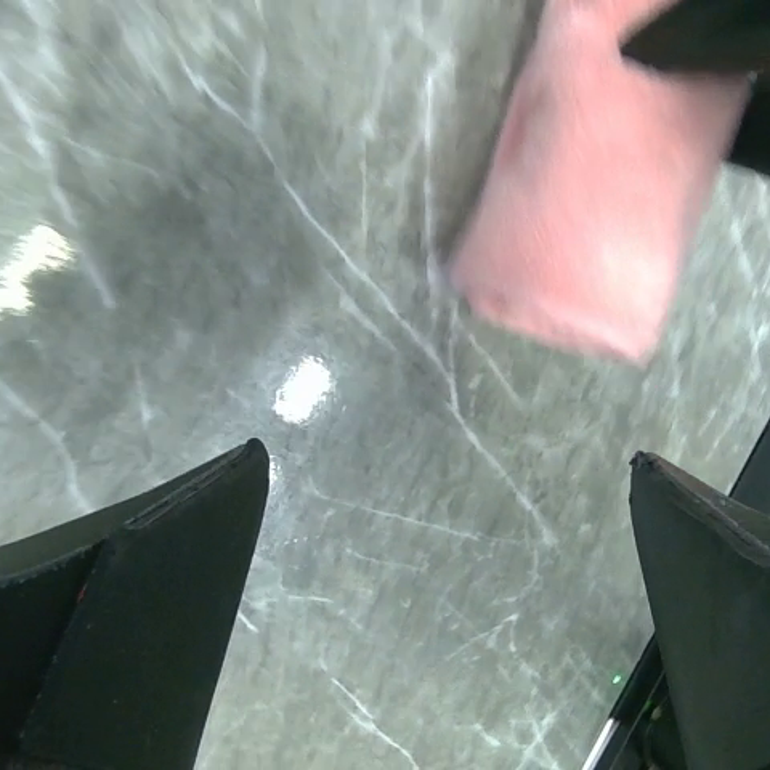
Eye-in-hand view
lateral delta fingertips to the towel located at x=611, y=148 Roughly 2.1 in to the right.
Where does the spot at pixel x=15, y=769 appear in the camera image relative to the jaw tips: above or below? In the camera image, the spot at pixel x=15, y=769 is below the jaw tips.
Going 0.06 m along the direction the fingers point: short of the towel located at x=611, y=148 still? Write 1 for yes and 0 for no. 1
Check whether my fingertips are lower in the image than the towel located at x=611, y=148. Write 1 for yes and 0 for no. 1.
